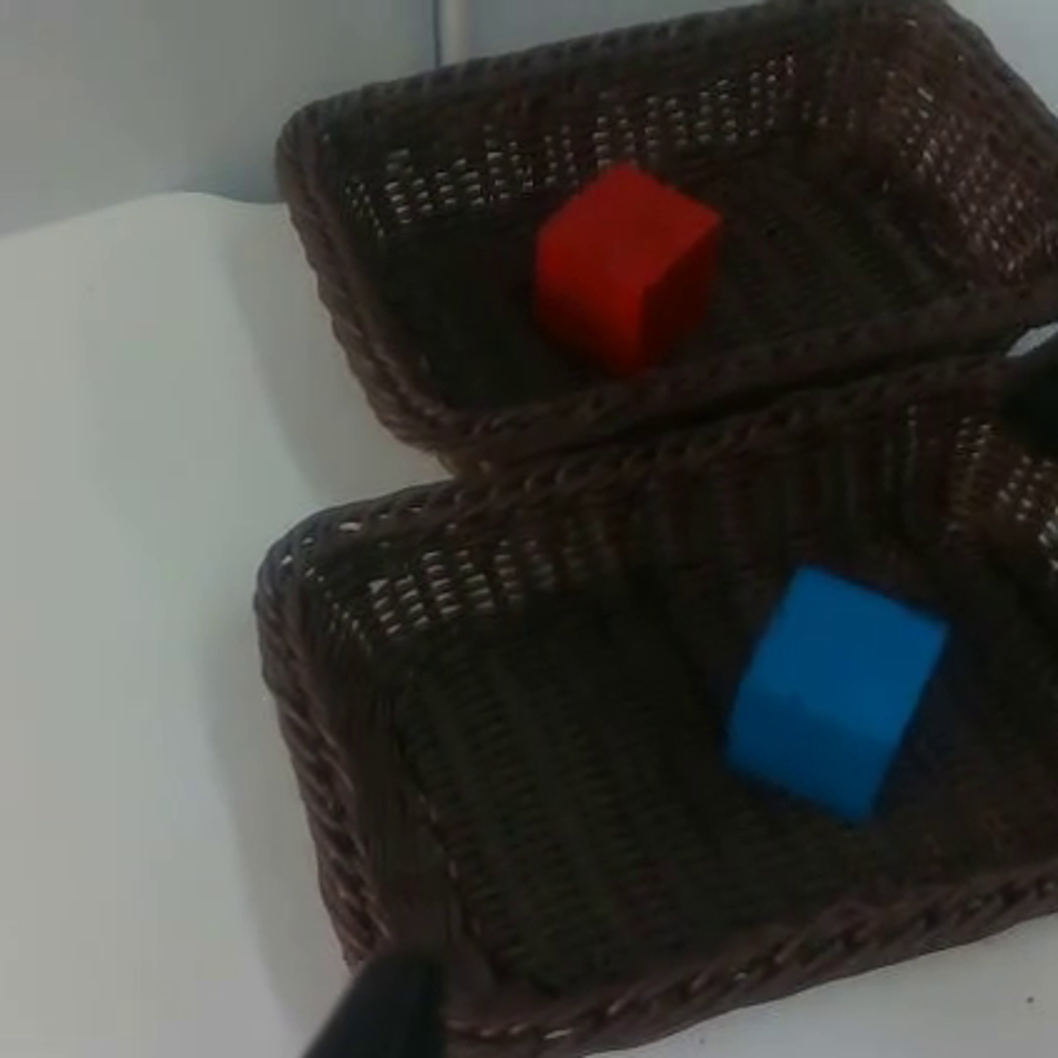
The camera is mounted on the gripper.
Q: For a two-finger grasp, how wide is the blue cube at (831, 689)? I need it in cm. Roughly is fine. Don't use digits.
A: Five centimetres.
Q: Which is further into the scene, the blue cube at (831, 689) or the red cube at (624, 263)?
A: The red cube.
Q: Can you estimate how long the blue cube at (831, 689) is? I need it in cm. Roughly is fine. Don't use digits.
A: Seven centimetres.
